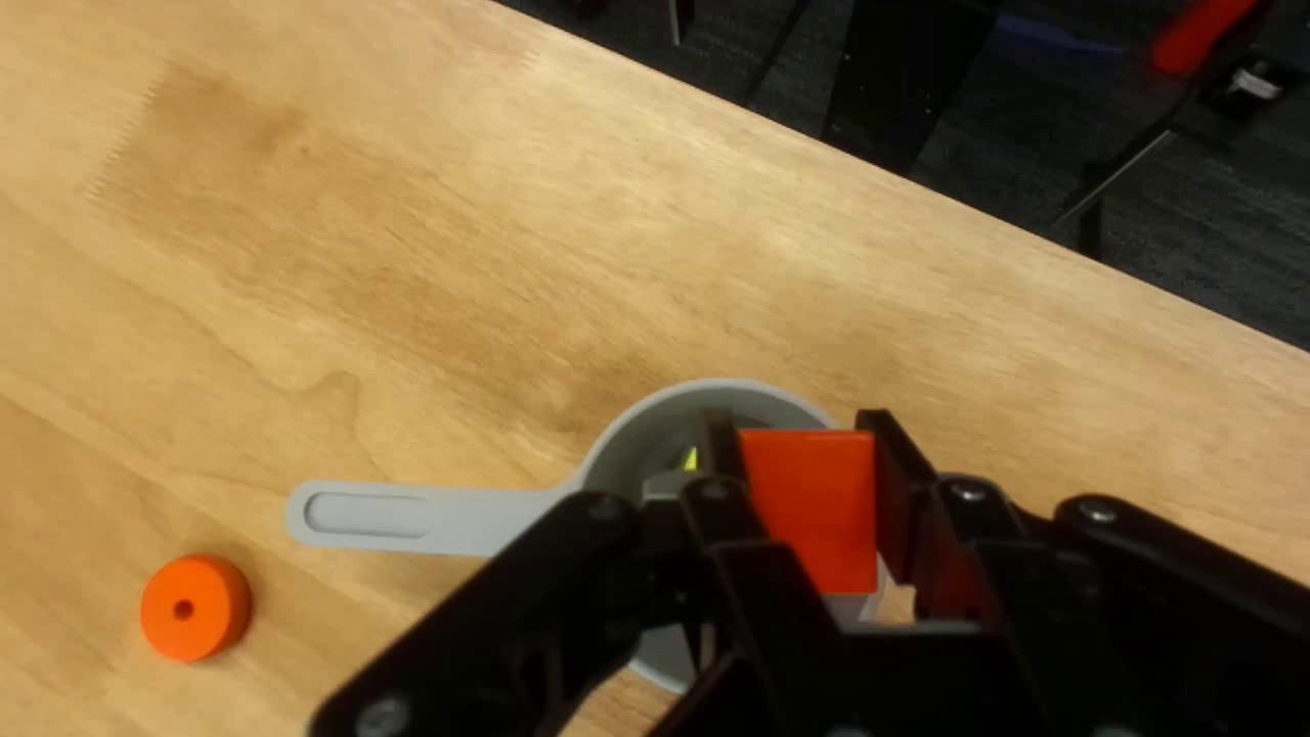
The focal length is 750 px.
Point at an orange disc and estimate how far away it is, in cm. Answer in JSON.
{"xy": [198, 592], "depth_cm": 26.5}
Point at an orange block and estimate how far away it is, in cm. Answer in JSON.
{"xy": [806, 464], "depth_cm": 15.1}
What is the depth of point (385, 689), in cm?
8.4
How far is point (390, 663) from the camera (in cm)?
8.8
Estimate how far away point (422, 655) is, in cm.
8.8
